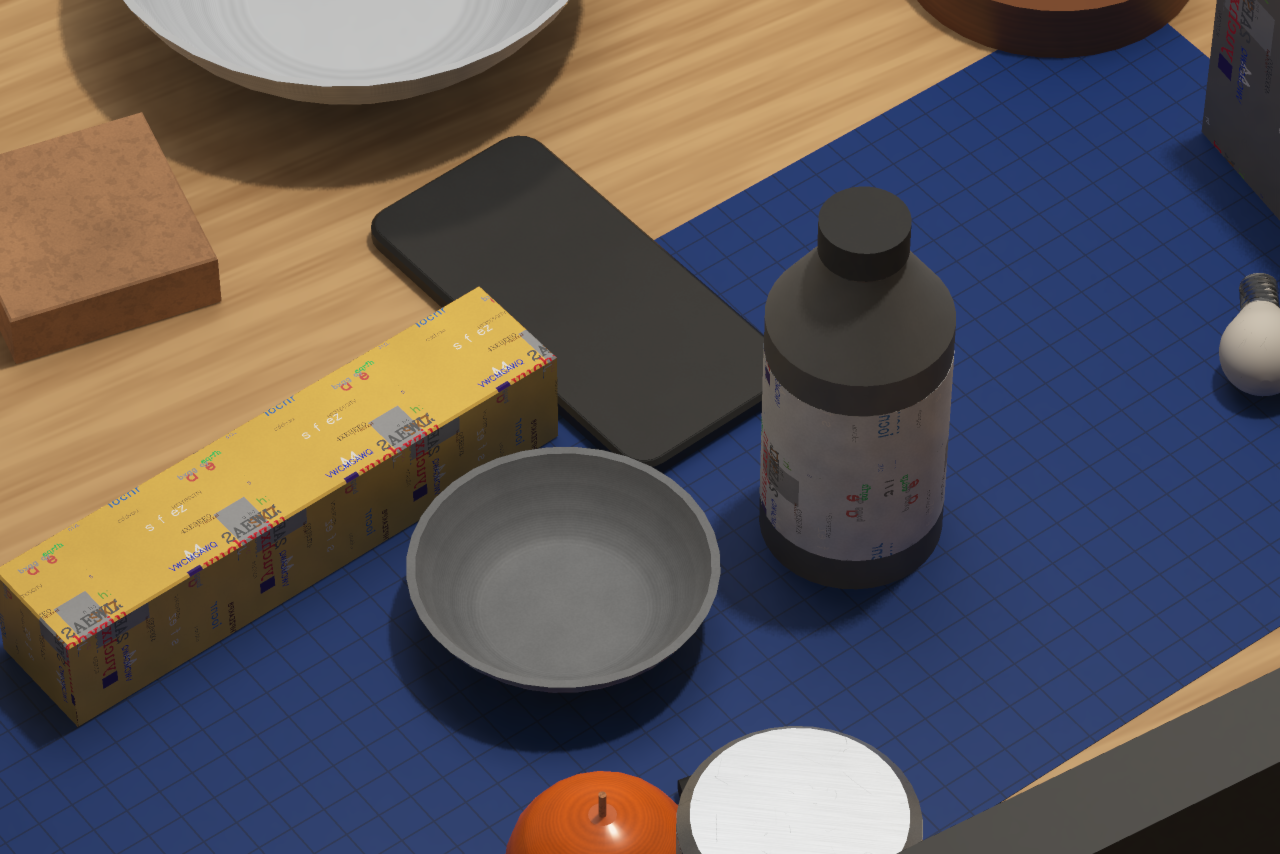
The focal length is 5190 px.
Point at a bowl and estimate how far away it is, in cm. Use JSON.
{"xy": [563, 568], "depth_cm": 175.7}
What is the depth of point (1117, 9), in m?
1.913
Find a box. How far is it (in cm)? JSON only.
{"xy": [274, 505], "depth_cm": 172.5}
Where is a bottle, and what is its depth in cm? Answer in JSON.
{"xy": [856, 400], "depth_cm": 168.4}
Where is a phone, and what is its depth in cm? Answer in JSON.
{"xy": [583, 299], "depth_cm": 183.3}
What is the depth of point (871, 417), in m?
1.691
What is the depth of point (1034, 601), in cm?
175.2
